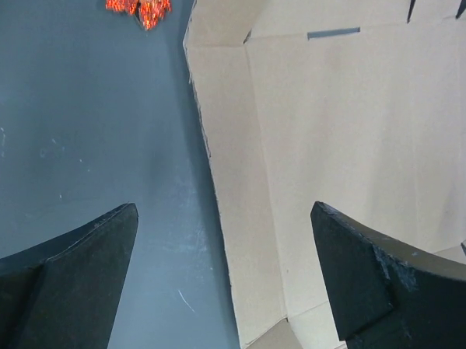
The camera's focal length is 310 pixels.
How much lateral travel brings the tool tip in line with the matt brown cardboard paper box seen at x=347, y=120?
[1] 11.9 cm right [2] 11.9 cm left
1
Along the tool's pointing axis, how far past the tip is the matt brown cardboard paper box?
[1] 14.4 cm [2] 21.5 cm [3] 32.2 cm [4] 48.3 cm
1
